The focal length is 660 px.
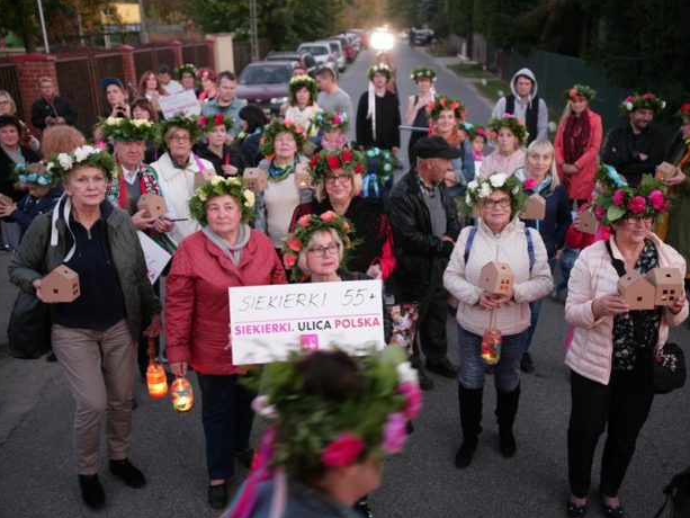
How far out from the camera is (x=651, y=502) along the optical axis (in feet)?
13.8

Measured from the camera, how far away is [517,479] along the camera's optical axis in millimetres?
4491

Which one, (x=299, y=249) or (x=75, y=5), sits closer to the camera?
(x=299, y=249)

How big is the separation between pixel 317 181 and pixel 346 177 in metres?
0.26

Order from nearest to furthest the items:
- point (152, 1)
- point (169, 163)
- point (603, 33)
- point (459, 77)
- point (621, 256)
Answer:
point (621, 256) → point (169, 163) → point (603, 33) → point (459, 77) → point (152, 1)

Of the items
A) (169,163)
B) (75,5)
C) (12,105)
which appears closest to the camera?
(169,163)

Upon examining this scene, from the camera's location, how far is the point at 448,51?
62.8 meters

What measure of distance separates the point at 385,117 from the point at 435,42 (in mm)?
66492

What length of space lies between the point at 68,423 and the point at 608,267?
423 centimetres

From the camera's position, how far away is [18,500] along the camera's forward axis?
4373 mm

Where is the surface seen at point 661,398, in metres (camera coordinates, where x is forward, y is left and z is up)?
(5.45, -2.63, -1.16)

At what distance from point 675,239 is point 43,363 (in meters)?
6.34

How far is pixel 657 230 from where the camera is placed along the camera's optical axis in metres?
6.81

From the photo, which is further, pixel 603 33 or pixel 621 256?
pixel 603 33

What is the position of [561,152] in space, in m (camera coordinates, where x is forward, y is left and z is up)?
(8.03, -2.63, 1.29)

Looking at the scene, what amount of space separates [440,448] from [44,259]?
9.83ft

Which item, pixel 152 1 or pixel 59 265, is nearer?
pixel 59 265

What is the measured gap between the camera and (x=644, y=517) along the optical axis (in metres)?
4.09

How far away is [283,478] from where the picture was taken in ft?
5.93

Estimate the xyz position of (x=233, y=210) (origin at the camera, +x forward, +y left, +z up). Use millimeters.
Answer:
(4029, 675, 296)

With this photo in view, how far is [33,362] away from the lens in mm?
6378

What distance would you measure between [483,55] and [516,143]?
38.5m

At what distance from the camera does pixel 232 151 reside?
7.00 m
